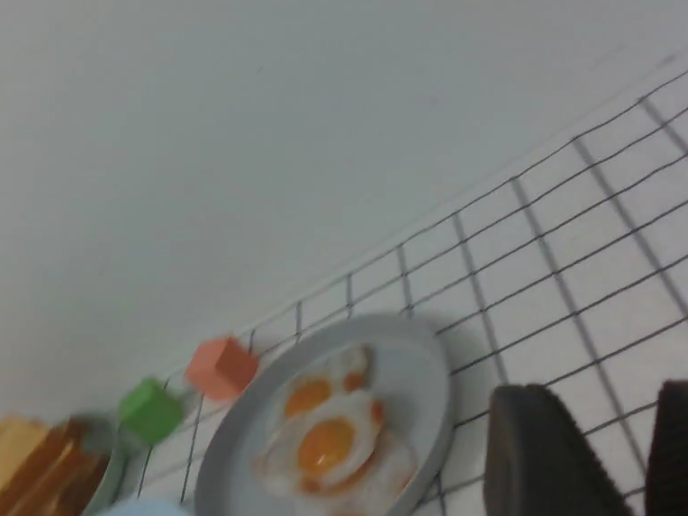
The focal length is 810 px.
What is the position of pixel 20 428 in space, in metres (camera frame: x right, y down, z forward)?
(-0.247, 0.130, 0.608)

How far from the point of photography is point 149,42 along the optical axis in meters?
0.551

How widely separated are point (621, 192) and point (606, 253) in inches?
1.92

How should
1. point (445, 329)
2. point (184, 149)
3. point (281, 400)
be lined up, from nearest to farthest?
point (445, 329)
point (281, 400)
point (184, 149)

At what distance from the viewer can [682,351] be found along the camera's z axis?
1.261ft

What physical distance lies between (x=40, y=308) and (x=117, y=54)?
0.250m

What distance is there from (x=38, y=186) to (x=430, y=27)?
0.316m

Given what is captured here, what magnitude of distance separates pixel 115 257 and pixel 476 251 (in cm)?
29.7

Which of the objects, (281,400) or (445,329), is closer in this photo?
(445,329)

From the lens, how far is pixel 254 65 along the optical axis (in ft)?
1.846

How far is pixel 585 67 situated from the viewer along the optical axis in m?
0.570

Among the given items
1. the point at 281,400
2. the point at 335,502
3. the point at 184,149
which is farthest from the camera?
the point at 184,149

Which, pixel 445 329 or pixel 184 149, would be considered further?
pixel 184 149

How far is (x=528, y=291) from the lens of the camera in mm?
481

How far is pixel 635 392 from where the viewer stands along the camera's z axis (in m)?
0.385

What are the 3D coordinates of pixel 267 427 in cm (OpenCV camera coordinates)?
(-5.1, 11.1, 53.5)

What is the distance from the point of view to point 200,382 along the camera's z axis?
596 mm

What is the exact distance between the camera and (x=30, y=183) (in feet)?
2.012

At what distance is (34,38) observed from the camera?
546 mm

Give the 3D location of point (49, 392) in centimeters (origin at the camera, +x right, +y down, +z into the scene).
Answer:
(-27.5, 12.6, 74.6)

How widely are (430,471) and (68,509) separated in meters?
0.312

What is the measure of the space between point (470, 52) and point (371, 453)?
0.927 feet

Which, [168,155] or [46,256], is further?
[46,256]
